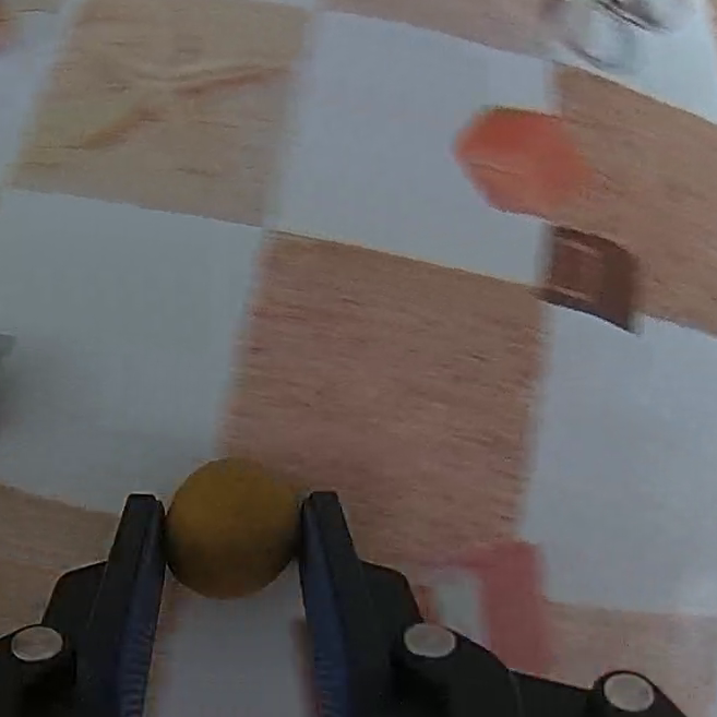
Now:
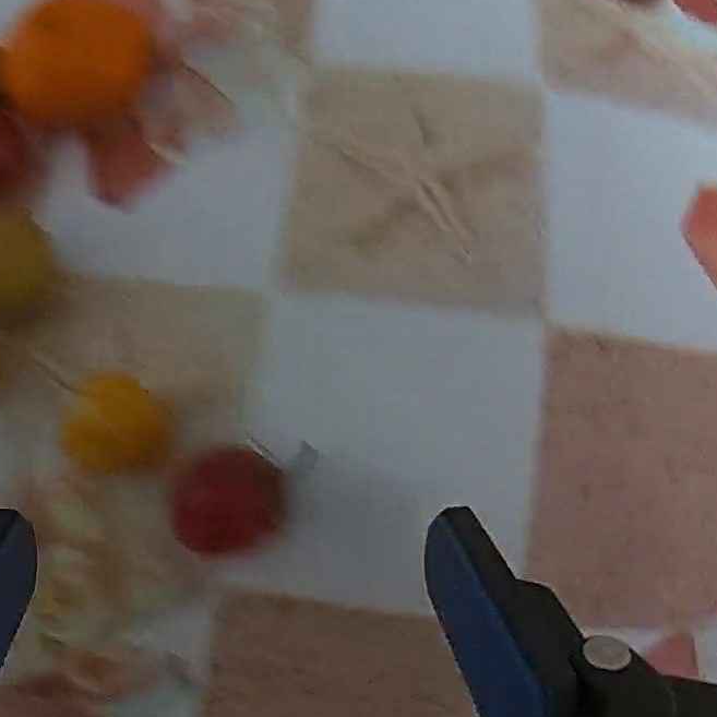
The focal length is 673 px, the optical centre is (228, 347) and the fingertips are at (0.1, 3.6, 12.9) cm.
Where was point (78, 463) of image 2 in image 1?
out of view
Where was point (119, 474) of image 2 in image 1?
out of view
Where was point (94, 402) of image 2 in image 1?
out of view
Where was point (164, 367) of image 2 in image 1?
out of view
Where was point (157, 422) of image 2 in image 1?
out of view
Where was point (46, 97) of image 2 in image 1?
out of view
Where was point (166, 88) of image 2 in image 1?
out of view
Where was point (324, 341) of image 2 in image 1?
[43, 234]
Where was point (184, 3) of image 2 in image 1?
out of view
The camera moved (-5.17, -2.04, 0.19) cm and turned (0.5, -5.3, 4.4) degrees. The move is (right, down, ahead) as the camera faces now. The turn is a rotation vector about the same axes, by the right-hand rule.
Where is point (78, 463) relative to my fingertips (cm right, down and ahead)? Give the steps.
Match in image 1: out of view, so can't triangulate
Depth ≈ 14.0 cm
Right of the camera = (x − centre x) × depth / focal length = (78 − 228) × 14.0 / 673 = -3.1 cm
Down from the camera = (y − centre y) × depth / focal length = (463 − 347) × 14.0 / 673 = 2.4 cm
Offset = (right, down, depth) − fingertips = (-3.1, 2.4, 14.0) − (0.1, 3.6, 12.9) = (-3.2, -1.2, 1.1) cm
Between the fingers? maybe
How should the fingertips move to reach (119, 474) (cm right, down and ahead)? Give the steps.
Match in image 1: out of view, so can't triangulate
Depth ≈ 14.9 cm
Right of the camera = (x − centre x) × depth / focal length = (119 − 228) × 14.9 / 673 = -2.4 cm
Down from the camera = (y − centre y) × depth / focal length = (474 − 347) × 14.9 / 673 = 2.8 cm
Offset = (right, down, depth) − fingertips = (-2.4, 2.8, 14.9) − (0.1, 3.6, 12.9) = (-2.5, -0.8, 2.0) cm
Between the fingers? no
